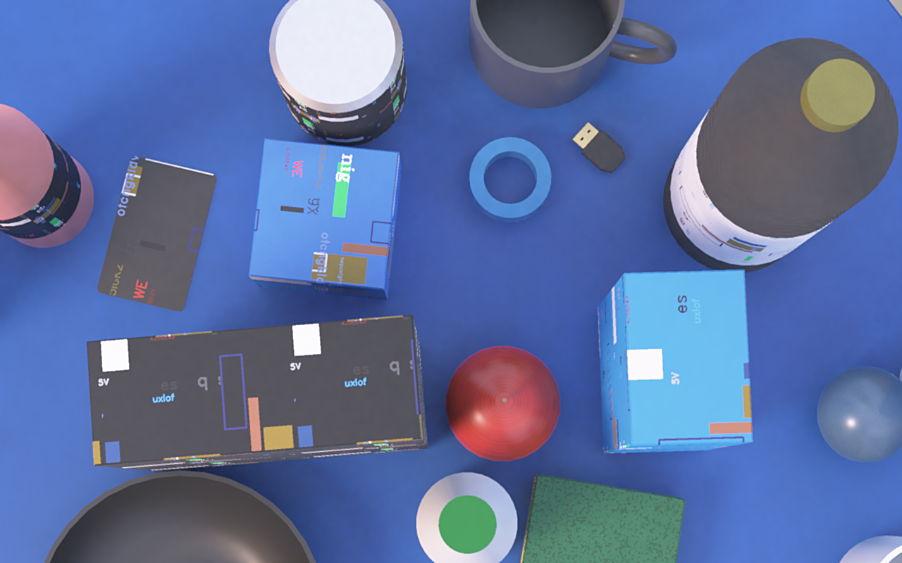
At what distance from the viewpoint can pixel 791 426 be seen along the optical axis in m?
1.125

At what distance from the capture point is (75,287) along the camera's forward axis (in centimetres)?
113.4

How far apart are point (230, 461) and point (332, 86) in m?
0.216

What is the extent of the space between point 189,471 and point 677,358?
0.992ft

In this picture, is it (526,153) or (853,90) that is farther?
(526,153)

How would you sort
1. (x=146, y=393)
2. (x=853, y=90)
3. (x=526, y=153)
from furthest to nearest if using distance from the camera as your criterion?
(x=526, y=153), (x=146, y=393), (x=853, y=90)

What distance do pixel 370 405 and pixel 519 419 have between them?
15.8 centimetres

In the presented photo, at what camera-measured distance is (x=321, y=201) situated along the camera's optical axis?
108.0cm

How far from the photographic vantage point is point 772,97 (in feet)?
2.862

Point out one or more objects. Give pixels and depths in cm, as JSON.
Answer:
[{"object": "can", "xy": [340, 67], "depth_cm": 103.7}, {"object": "mug", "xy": [555, 46], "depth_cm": 114.7}]

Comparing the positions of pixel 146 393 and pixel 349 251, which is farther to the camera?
pixel 349 251

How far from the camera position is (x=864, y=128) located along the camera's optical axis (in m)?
0.863

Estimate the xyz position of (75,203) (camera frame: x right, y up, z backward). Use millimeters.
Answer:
(-218, 46, -1092)

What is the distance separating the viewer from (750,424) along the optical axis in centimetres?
94.8

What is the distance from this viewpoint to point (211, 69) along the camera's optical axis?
1149mm

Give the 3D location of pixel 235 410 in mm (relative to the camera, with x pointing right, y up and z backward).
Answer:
(-107, -64, -929)

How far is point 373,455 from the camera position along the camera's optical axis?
3.684ft

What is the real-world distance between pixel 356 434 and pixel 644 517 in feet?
0.774
